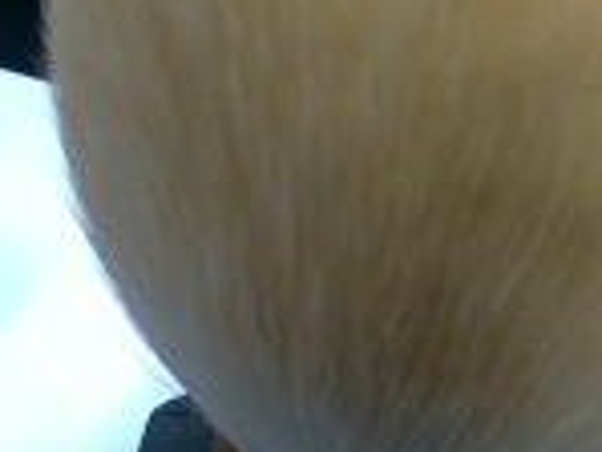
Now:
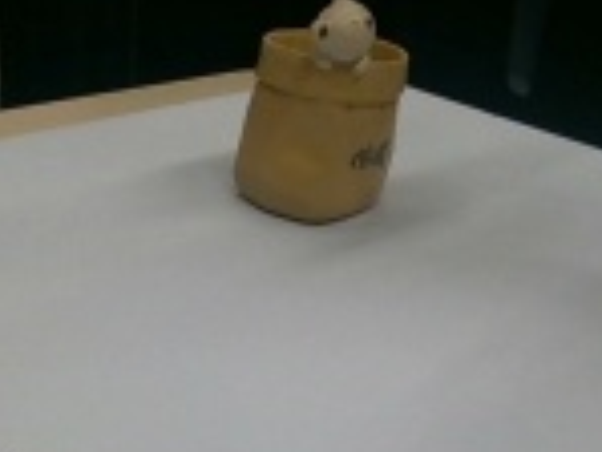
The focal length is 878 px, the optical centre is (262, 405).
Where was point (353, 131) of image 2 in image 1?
out of view
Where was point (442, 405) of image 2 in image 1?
out of view
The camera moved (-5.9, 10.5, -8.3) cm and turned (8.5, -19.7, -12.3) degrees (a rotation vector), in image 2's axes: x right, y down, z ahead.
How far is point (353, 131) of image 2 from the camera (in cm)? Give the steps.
Match in image 1: out of view, so can't triangulate
Estimated depth ~ 41.3 cm
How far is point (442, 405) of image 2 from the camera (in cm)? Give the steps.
Match in image 1: out of view, so can't triangulate
Estimated depth ~ 31.3 cm
